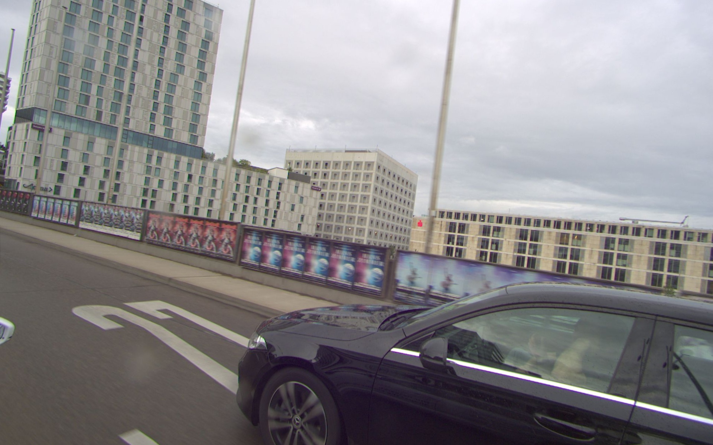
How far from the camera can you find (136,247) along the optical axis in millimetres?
10848

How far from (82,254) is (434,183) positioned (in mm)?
8957

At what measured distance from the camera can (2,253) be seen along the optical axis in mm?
8500

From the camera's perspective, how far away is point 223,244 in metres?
8.85

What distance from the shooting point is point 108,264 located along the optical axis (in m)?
8.67

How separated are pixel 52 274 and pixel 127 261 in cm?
200

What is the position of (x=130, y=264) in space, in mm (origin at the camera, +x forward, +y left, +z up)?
(8667, 5375, -722)

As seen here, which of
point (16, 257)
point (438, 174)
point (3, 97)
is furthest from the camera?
point (3, 97)

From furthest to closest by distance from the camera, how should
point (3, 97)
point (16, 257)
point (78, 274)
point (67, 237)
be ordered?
point (3, 97)
point (67, 237)
point (16, 257)
point (78, 274)

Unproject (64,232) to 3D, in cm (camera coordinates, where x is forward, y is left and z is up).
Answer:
(1321, 1057, 1)

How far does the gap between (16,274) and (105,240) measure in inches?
218

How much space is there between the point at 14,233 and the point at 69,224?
150cm

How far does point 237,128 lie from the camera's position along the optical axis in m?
9.90

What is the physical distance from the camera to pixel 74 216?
12.8m

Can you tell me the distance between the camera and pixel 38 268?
7.47m

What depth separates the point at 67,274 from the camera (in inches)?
285

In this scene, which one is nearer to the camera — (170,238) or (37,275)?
(37,275)

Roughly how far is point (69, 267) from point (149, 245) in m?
2.56

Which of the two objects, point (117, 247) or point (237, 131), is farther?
point (117, 247)

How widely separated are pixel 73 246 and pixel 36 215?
19.3 ft

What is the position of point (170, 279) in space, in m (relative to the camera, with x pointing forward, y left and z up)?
(7.51, 3.85, -0.92)

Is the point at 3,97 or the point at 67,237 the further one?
the point at 3,97

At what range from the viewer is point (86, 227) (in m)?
12.3
